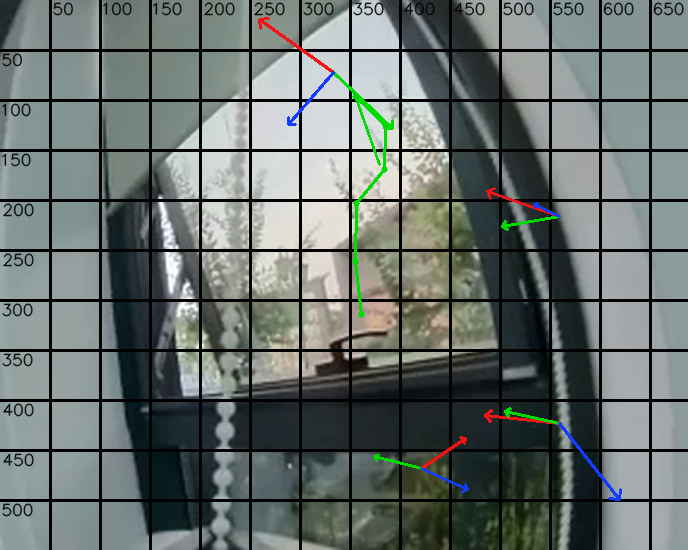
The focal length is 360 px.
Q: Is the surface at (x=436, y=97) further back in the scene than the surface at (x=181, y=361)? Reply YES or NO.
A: NO
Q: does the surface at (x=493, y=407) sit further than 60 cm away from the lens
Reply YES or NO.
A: NO
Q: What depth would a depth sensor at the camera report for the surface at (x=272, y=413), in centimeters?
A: 50.1 cm
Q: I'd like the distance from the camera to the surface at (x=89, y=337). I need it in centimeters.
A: 61.6 cm
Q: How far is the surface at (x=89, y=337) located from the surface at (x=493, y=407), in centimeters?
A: 72.2 cm
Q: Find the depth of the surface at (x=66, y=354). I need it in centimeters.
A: 56.0 cm
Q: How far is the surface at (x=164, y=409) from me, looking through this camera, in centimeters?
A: 62.2 cm
